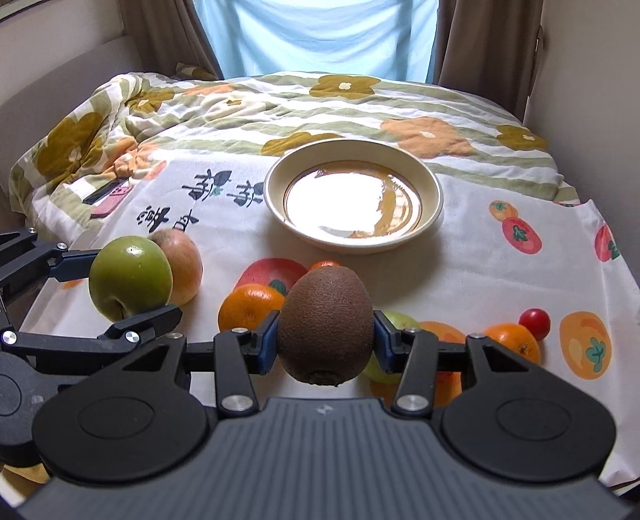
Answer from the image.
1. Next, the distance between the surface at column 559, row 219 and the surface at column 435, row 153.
Looks like 49.4cm.
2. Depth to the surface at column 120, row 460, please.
It's 3.2cm away.
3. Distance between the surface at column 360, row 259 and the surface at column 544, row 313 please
Looks like 19.3cm.
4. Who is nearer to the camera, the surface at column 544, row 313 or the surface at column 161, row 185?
The surface at column 544, row 313 is closer to the camera.
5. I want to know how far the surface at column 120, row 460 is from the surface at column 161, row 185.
roughly 43.9cm
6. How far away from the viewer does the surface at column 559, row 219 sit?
Approximately 33.7cm.
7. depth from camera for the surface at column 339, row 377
11.4cm, roughly.
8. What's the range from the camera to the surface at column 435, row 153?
I'd estimate 77.7cm.
